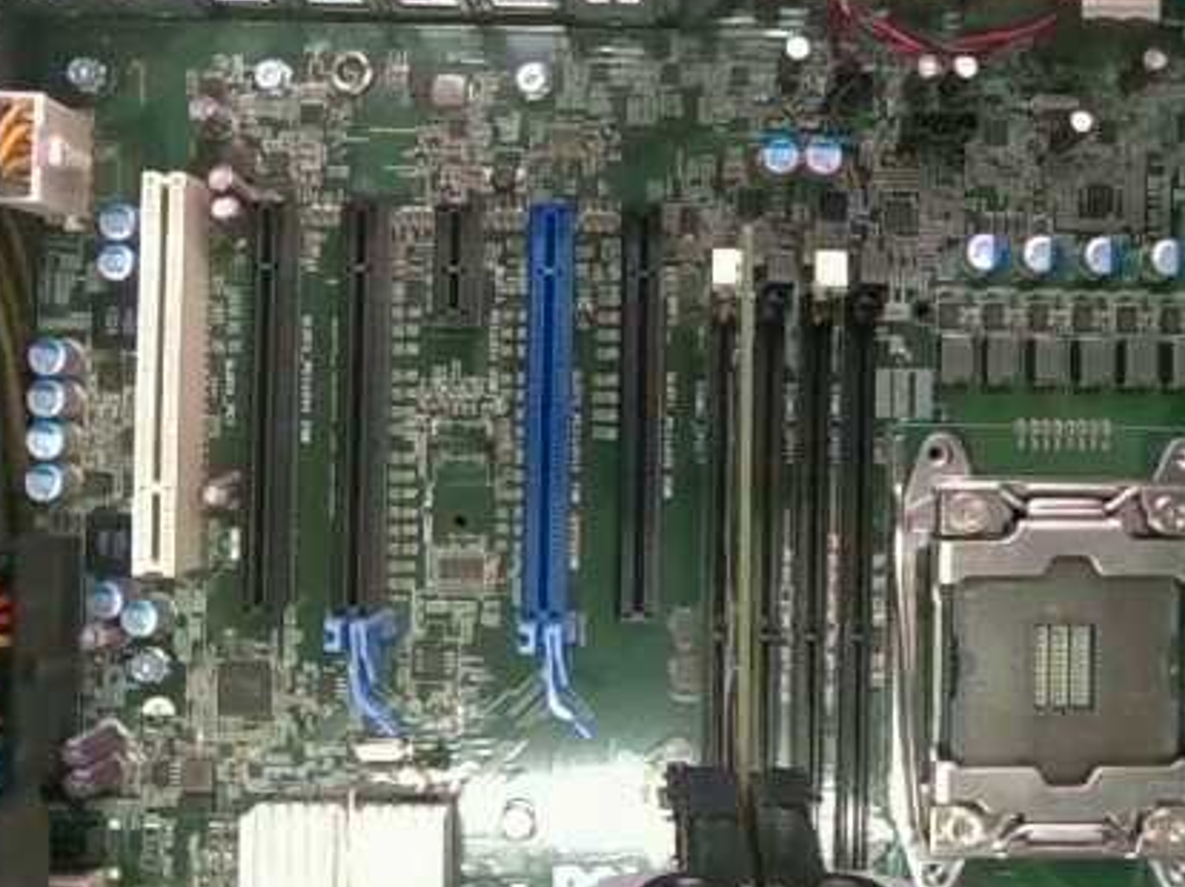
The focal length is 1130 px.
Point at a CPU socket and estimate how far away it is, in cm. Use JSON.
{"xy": [1063, 673], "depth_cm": 25.2}
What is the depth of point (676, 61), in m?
0.256
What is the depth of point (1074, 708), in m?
0.252
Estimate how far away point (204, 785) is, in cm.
24.8
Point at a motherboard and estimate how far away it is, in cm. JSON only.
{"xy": [565, 416], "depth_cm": 25.1}
